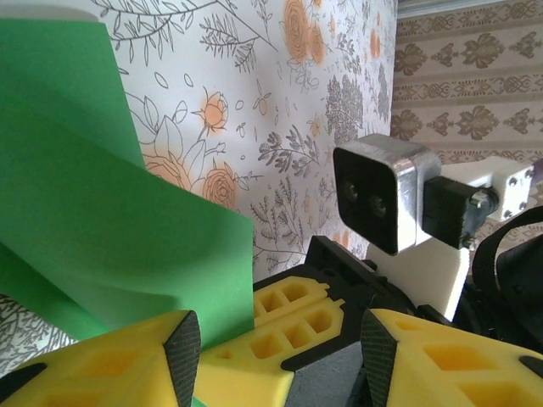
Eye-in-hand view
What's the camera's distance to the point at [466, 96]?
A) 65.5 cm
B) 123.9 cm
A

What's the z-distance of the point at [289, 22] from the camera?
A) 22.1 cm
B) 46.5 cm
A

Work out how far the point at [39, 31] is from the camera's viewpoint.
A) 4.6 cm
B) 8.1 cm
B

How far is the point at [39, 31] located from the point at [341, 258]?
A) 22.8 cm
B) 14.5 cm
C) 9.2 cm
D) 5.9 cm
B

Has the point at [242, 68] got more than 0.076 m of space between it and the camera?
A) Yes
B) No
A

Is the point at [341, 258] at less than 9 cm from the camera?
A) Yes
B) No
B

